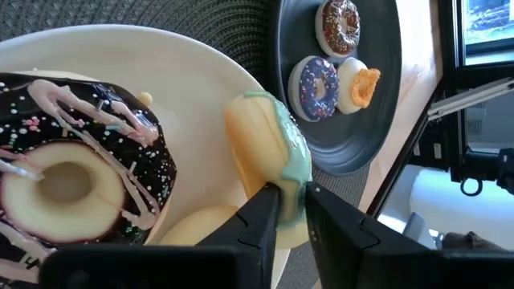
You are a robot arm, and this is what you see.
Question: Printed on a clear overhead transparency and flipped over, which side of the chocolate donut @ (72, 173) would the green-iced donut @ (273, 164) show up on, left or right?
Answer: left

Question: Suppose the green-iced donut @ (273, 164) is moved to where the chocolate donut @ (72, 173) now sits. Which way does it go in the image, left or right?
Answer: left

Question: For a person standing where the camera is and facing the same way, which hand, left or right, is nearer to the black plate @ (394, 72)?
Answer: right

